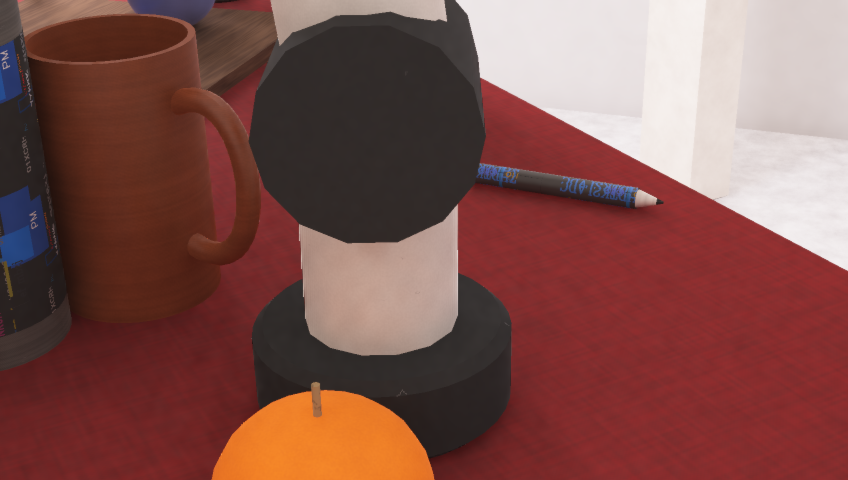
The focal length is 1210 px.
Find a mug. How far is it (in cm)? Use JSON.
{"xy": [136, 165], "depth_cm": 48.7}
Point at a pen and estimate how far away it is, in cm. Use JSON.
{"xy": [564, 186], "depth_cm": 61.8}
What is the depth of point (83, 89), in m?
0.471
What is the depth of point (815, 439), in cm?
43.3
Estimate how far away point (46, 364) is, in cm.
48.8
